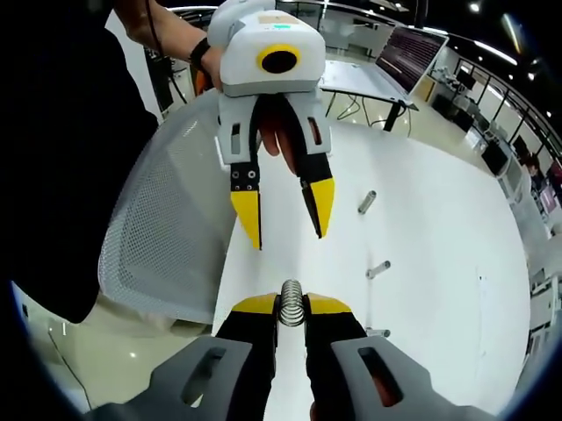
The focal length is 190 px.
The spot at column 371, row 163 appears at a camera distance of 411 mm.
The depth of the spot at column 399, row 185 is 379 mm.
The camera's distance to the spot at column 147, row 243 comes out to 179 mm.
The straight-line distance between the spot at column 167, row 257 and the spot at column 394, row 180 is 472 mm.
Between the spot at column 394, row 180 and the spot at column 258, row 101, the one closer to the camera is the spot at column 258, row 101.
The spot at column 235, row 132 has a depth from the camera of 131 mm.
